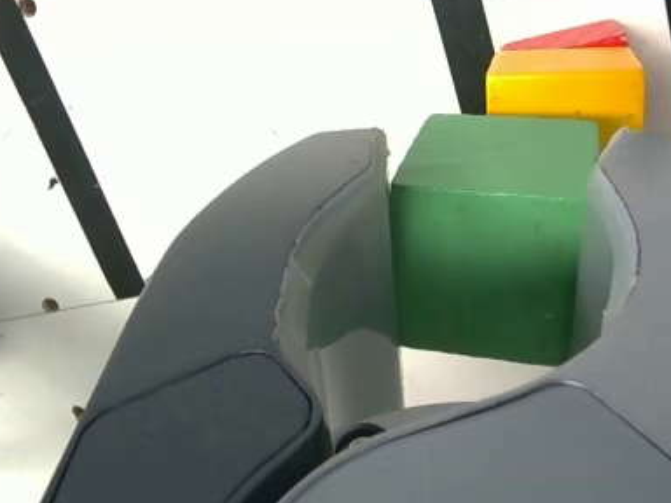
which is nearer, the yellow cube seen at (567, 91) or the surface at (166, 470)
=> I'd say the surface at (166, 470).
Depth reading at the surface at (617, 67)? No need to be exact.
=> It's about 166 millimetres away.
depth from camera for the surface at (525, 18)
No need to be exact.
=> Maybe 238 millimetres.
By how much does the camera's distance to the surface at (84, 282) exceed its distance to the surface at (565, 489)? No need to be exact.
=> It's 292 millimetres deeper.
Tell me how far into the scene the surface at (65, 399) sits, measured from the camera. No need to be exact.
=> The camera is 387 millimetres from the surface at (65, 399).
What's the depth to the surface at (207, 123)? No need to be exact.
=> It's roughly 291 millimetres from the lens.
